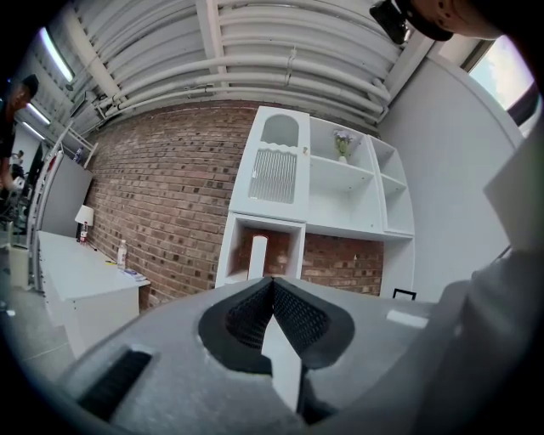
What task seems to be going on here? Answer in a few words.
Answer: Gripping a white, bar-like object
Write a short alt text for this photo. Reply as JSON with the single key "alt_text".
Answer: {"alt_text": "Fisheye view from a gripper facing white shelving against a brick wall"}
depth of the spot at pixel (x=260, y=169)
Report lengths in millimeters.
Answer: 519
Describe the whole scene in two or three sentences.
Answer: A wide-angle camera looks past a gripper with dark, textured fingers in a room with a brick wall and a white ceiling lined with pipes. A white shelving unit with a cabinet door and a vase of flowers stands ahead, and a white table with a lamp and a bottle is to the left. A person is partly visible at the left edge.
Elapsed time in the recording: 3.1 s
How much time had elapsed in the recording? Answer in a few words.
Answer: 3.1 s
